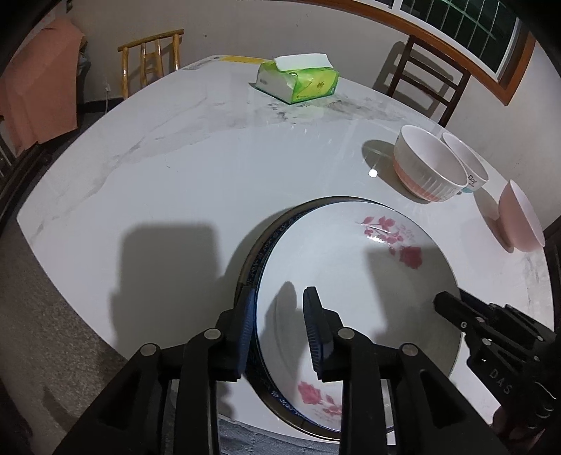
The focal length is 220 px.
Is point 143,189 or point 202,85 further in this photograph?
point 202,85

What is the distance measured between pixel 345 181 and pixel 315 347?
0.202m

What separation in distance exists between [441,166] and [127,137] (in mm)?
480

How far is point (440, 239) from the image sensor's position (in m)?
0.216

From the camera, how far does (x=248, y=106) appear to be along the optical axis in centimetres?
30.0

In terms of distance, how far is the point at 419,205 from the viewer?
0.238 meters

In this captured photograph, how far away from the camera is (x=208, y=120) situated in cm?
27.2

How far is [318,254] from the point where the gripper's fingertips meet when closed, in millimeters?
46

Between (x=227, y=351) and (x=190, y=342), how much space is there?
0.015 m

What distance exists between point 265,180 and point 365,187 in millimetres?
118

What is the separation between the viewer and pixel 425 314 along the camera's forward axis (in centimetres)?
14.7

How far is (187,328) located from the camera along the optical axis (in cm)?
14.2

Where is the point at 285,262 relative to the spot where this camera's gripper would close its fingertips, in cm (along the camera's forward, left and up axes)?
(0.8, -0.4, 1.9)

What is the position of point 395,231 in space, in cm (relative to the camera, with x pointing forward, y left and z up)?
(17.1, -10.2, 0.6)

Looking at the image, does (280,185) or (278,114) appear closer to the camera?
(280,185)

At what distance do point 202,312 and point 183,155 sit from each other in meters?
0.183

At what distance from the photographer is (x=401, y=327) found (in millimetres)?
147

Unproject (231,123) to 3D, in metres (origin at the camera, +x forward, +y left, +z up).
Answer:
(0.271, 0.067, 0.163)

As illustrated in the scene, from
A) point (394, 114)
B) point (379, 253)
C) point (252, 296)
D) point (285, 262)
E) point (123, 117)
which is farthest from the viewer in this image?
point (394, 114)

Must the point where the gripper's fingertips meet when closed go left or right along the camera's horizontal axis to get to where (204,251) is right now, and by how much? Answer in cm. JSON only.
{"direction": "left", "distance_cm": 6.3}

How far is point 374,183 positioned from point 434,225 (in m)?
0.097

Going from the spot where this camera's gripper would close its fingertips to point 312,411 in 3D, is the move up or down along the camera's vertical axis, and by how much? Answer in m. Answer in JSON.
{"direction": "down", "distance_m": 0.066}

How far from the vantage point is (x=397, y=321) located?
150mm

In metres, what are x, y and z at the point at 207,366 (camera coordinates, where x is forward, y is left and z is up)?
(0.060, 0.024, -0.043)

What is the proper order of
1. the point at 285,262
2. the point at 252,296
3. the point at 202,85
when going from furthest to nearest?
1. the point at 202,85
2. the point at 285,262
3. the point at 252,296

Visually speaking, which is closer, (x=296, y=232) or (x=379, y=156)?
(x=296, y=232)

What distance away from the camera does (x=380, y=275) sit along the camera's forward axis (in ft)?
0.551
